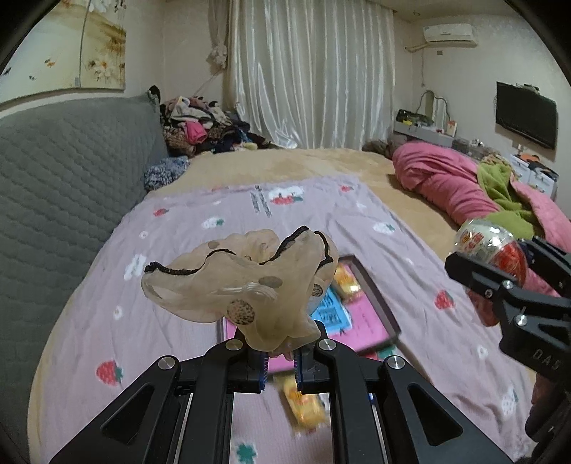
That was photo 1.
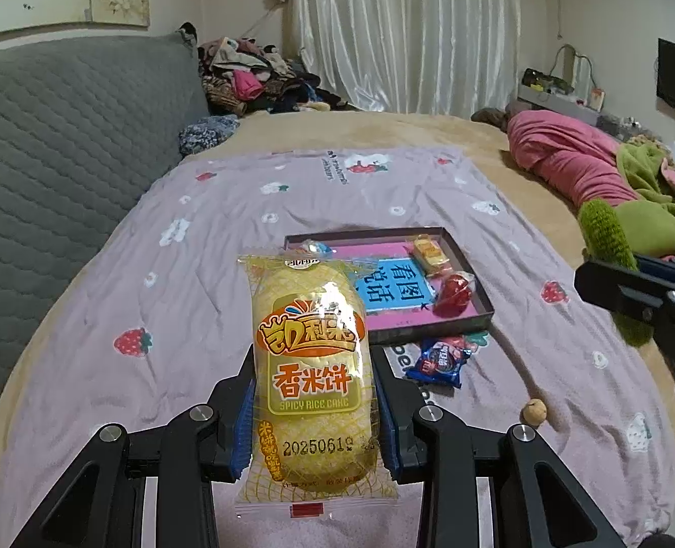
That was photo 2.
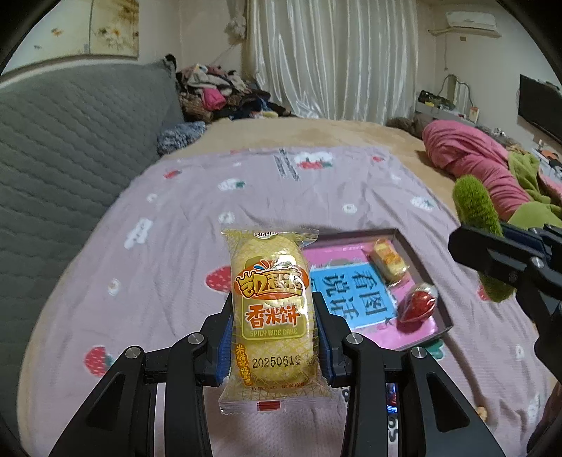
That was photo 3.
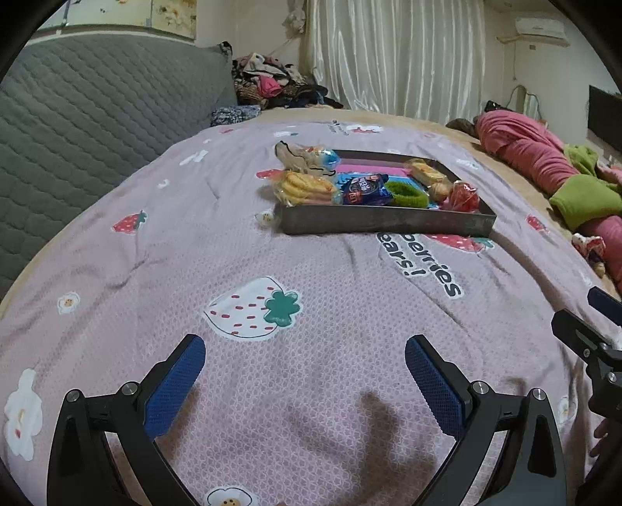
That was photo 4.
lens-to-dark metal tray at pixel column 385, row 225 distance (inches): 11
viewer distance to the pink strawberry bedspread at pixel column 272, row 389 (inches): 5
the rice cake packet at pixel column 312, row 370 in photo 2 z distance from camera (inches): 4
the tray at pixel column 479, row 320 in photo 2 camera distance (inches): 16
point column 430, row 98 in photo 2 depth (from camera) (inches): 95
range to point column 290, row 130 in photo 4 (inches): 26
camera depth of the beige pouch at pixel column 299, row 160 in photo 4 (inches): 12
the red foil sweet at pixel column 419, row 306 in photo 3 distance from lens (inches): 10
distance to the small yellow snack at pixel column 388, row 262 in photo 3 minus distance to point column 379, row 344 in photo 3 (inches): 3
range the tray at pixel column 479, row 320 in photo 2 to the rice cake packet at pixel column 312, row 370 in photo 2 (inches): 15
